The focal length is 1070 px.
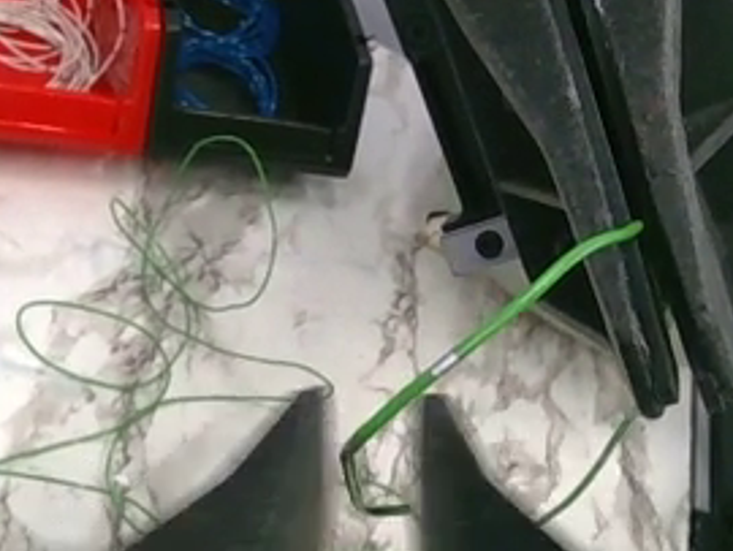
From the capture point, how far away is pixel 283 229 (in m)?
0.610

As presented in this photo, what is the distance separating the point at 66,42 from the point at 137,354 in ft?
0.641

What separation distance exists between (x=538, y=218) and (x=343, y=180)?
0.460 m

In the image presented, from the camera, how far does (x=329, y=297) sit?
1.958 ft

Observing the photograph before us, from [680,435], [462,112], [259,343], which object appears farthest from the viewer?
[680,435]

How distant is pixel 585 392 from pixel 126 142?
0.303m

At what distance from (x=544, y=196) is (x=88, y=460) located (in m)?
0.349

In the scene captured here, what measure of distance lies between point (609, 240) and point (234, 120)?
0.456m

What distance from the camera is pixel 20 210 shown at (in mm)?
543

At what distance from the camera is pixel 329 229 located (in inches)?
24.60

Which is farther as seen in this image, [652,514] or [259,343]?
[652,514]

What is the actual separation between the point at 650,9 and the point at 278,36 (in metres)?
0.543

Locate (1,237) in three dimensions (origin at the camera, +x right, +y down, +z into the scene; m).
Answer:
(-0.178, -0.019, 0.530)

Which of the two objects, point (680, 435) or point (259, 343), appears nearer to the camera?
point (259, 343)

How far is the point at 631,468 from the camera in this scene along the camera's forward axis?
0.621m

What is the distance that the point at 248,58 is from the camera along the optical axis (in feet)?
2.145

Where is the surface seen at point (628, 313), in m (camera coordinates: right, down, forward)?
(0.033, 0.005, 0.132)

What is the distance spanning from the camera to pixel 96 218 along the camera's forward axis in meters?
0.560

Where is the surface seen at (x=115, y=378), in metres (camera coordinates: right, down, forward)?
(-0.119, 0.049, 0.513)

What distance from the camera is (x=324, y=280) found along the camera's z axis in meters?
0.602

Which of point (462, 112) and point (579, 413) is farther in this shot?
point (579, 413)

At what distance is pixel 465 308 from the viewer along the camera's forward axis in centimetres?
63.6

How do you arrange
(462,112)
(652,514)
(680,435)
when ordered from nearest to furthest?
(462,112) → (652,514) → (680,435)
